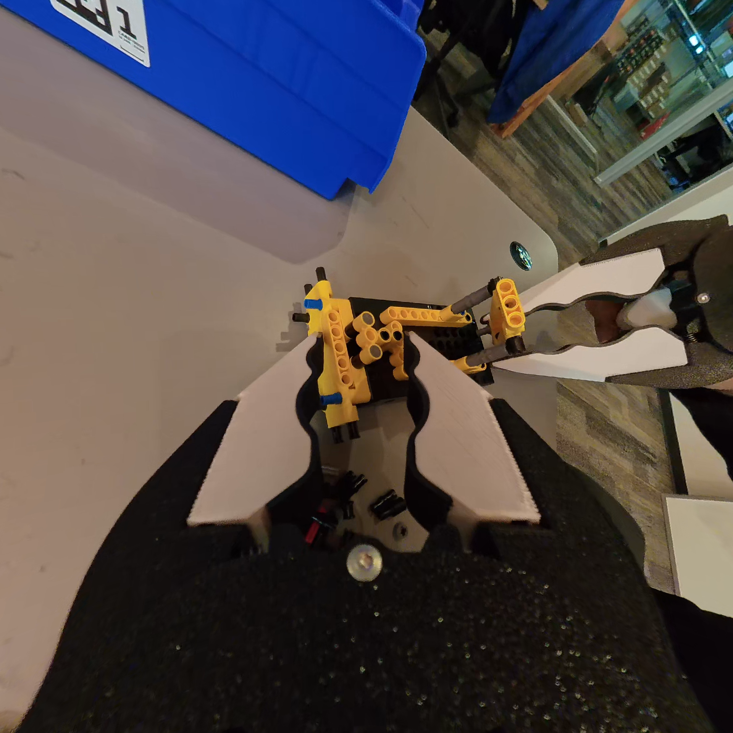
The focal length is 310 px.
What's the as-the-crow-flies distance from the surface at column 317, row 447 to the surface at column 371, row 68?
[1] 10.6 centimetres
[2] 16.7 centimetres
2
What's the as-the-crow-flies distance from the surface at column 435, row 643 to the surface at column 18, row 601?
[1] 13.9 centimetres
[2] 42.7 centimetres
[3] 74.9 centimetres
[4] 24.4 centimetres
1
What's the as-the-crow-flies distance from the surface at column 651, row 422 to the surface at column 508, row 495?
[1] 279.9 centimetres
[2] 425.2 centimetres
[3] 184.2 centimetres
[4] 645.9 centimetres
1
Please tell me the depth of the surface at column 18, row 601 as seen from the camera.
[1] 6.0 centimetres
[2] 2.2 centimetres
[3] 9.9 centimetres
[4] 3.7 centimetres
3
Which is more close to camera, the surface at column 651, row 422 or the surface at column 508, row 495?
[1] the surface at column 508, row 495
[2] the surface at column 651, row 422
1
